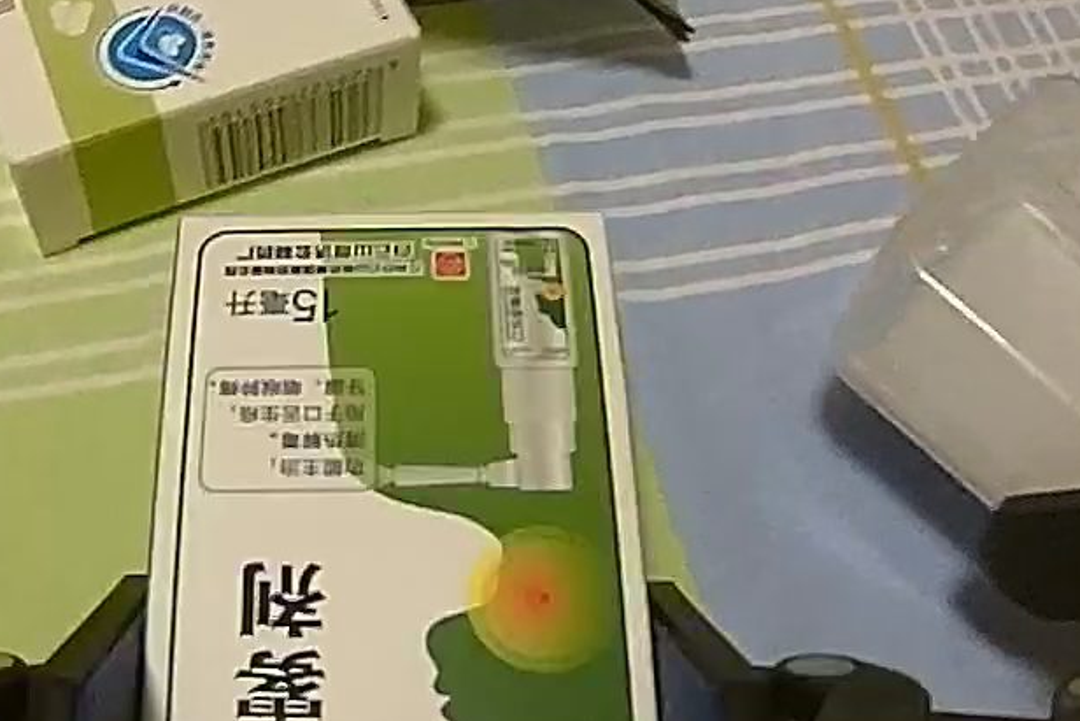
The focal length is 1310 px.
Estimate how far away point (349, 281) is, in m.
0.157
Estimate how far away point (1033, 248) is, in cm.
16.0
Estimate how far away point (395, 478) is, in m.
0.143
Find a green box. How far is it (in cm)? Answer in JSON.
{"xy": [404, 560], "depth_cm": 13.8}
